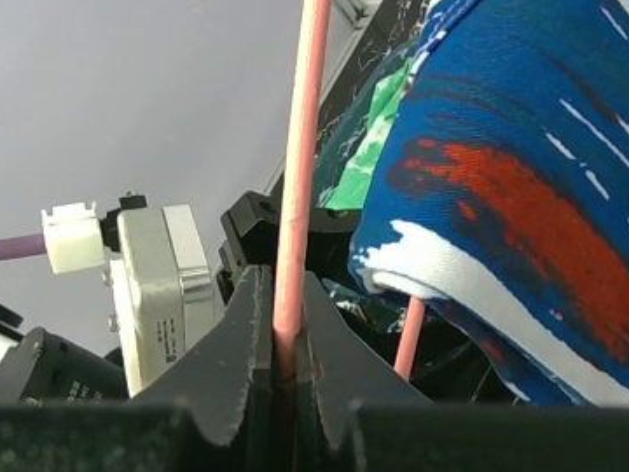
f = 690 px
which is deeper the surface at (366, 158) or the surface at (184, 282)

The surface at (366, 158) lies farther out.

the depth at the surface at (102, 48)?

Approximately 92.6 centimeters.

Which one is closer up, the surface at (39, 111) or the surface at (93, 249)?

Should be the surface at (93, 249).

What's the camera depth reading for the surface at (154, 137)?

100.6 centimeters.

how far between the surface at (154, 137) and the surface at (93, 249)

Around 81.4 centimeters, point to point.

please estimate depth for the surface at (194, 112)

I'd estimate 104.4 centimeters.

If you measured straight from the surface at (184, 282) to the surface at (366, 158) with a ruler, what would you get?

I get 68.6 centimeters.

